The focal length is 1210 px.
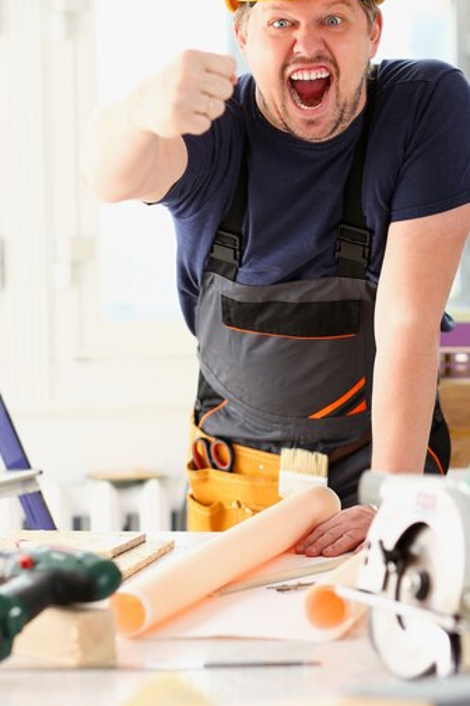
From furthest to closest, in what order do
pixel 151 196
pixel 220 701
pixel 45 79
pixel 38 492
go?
pixel 45 79
pixel 38 492
pixel 151 196
pixel 220 701

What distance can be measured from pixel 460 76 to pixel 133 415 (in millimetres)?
1687

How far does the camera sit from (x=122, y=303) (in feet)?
11.4

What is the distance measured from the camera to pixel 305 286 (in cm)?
202

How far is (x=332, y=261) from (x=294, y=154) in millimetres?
185

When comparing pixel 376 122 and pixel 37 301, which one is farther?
pixel 37 301

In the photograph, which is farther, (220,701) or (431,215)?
(431,215)

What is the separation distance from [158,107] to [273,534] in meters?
0.54

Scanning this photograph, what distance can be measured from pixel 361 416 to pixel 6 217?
158 centimetres

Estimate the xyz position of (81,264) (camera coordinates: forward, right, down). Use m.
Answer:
(3.38, -0.43, -0.25)

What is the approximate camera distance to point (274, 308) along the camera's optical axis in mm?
2027

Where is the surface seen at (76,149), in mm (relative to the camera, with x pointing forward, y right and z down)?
(3336, -437, -560)

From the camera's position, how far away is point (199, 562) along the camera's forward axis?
135 centimetres

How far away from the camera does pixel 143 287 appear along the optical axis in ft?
11.5

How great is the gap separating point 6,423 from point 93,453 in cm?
83

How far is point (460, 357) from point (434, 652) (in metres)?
2.30

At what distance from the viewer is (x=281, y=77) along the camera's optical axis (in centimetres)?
186

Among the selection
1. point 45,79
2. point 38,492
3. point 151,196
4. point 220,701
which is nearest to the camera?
point 220,701

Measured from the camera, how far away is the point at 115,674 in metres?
1.11

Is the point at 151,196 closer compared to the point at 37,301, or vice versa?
the point at 151,196

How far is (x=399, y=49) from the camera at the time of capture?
360 centimetres

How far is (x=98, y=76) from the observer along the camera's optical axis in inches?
134

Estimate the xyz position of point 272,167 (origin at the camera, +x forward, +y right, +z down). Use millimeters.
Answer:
(1973, 60, -301)
